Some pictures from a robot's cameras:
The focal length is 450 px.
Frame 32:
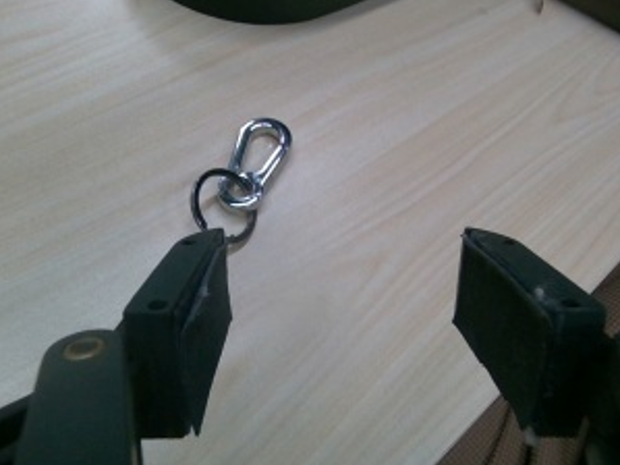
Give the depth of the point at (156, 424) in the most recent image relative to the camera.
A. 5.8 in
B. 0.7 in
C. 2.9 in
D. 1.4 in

C

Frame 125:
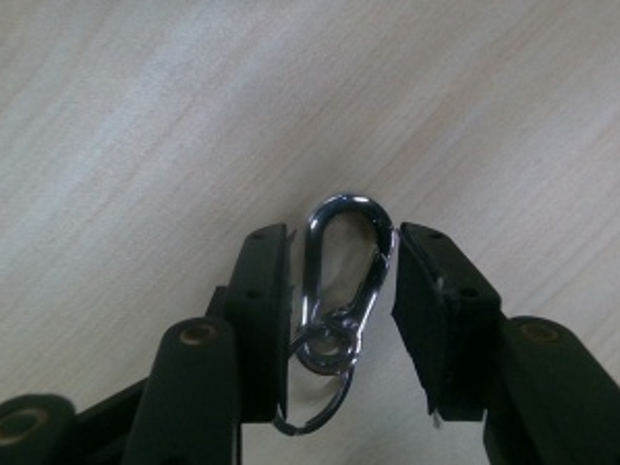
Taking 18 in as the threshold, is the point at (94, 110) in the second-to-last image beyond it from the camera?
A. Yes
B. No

B

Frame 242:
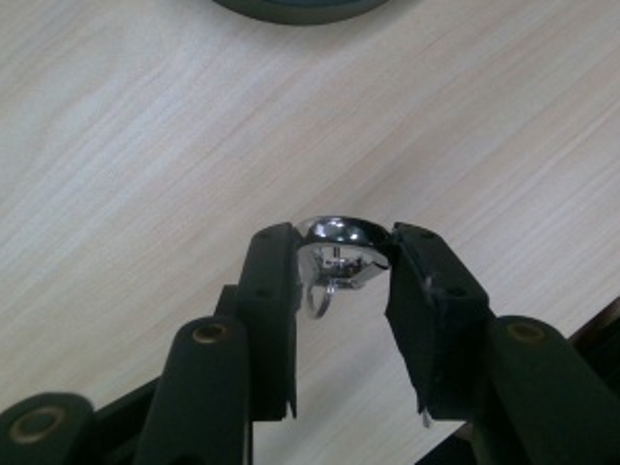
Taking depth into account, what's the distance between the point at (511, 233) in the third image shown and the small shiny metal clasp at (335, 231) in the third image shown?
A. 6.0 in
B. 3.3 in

A

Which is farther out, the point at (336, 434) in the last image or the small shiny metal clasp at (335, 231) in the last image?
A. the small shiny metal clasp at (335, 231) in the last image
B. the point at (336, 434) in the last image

B

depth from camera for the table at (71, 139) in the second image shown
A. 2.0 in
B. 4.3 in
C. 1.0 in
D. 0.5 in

B

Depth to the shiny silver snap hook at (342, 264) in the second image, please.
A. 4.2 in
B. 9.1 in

A

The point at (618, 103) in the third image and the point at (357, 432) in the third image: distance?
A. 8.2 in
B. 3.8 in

A

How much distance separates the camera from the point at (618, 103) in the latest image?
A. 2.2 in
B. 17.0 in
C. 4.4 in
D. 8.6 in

D

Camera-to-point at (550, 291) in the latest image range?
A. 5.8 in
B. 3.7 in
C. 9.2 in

C

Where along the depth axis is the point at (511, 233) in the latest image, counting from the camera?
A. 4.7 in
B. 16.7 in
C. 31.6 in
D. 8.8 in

D

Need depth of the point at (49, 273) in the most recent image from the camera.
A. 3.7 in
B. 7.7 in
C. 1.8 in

B

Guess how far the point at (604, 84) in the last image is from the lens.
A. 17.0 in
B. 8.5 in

B

